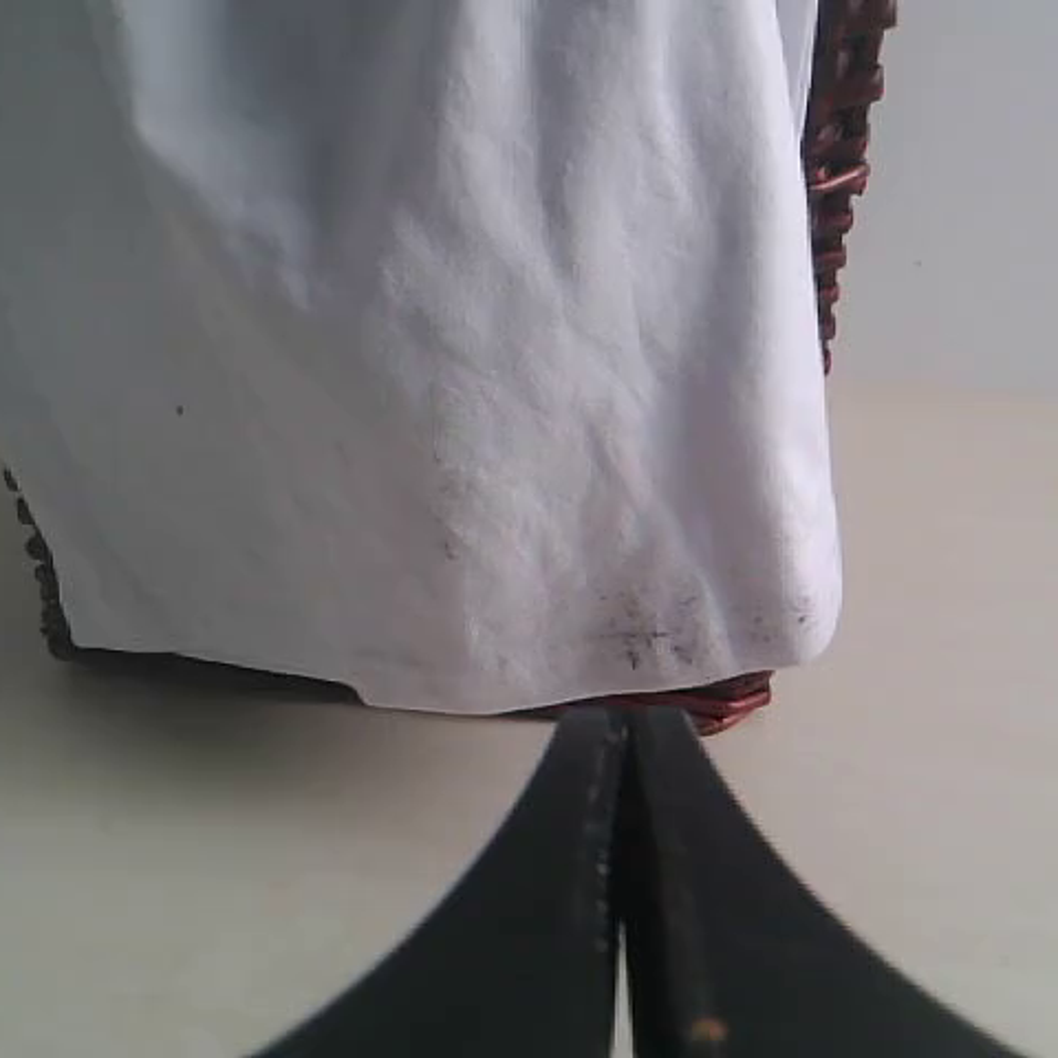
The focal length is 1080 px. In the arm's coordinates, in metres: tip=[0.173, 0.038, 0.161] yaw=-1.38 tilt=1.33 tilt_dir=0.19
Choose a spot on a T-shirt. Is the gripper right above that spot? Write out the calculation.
T-shirt: at (426, 375)
Going straight down, the gripper lands: below the picture
Gap right in the picture ≈ -0.045 m
Gap up in the picture ≈ 0.153 m
Picture right, in the arm's axes = (cos(yaw), sin(yaw)) = (cos(-1.38), sin(-1.38)) = (0.190, -0.982)
Picture up, in the arm's axes = (-sin(yaw), cos(yaw)) = (0.982, 0.190)
Move = gap right * picture right + gap up * picture up = -0.045 * (0.190, -0.982) + 0.153 * (0.982, 0.190) = (0.142, 0.073) m
New position = tip + move = (0.173, 0.038) + (0.142, 0.073) = (0.315, 0.111) m
Distance to move = sqrt(0.142^2 + 0.073^2) = 0.160 m
Lined up (within 0.02 m)? 0.160 >= 0.02, so no
